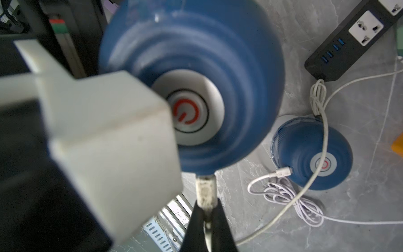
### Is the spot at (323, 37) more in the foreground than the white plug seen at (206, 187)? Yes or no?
no

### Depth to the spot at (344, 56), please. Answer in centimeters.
It's 22.5 cm away.

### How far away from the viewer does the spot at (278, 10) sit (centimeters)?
I'd estimate 25.3 cm.

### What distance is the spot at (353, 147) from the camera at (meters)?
Close to 0.276 m.

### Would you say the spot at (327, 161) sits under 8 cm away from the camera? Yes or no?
no

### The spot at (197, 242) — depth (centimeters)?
6.7 cm, roughly.

